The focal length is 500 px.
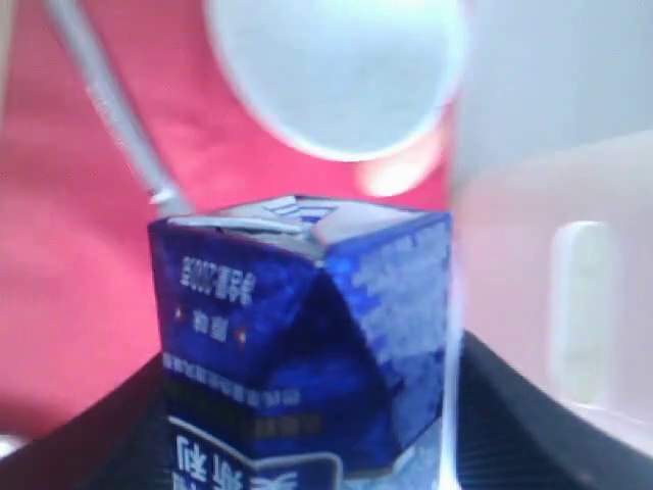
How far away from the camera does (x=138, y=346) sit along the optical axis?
0.231 m

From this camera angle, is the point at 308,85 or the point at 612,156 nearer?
the point at 612,156

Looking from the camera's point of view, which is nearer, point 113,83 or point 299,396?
point 299,396

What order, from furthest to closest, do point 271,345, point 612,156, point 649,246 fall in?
point 612,156, point 649,246, point 271,345

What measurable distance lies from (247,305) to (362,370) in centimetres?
2.0

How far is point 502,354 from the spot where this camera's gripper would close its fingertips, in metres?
0.175

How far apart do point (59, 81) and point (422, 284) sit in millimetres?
196

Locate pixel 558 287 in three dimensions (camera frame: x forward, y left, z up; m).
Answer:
(0.236, -0.109, -0.029)

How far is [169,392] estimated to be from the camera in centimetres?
8.7

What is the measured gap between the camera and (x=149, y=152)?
0.232 meters

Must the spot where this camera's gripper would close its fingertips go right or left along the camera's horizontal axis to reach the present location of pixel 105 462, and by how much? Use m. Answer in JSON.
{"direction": "left", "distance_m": 0.030}

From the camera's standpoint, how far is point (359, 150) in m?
0.230

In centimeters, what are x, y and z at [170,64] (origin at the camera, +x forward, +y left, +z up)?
(23.5, 7.1, 7.5)

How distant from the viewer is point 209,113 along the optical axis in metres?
0.244

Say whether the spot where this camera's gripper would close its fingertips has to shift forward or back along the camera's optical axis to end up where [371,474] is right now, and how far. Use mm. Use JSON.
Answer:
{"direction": "back", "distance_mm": 38}

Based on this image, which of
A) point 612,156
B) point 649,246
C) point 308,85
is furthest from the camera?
point 308,85

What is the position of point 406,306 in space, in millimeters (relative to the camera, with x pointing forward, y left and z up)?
(81, -13, -13)

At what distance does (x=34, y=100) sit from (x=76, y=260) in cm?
6.9

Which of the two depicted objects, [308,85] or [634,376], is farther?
[308,85]

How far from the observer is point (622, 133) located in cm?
40.9

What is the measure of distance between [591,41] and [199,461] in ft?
1.383

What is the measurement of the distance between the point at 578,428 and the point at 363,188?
212mm

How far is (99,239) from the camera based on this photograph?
22.3 centimetres

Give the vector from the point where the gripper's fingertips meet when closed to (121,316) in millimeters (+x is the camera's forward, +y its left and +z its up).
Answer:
(108, 93, -8)

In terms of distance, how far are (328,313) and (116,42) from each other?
20.4cm

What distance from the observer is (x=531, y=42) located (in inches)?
14.02

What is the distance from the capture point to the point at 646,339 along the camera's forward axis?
0.198m
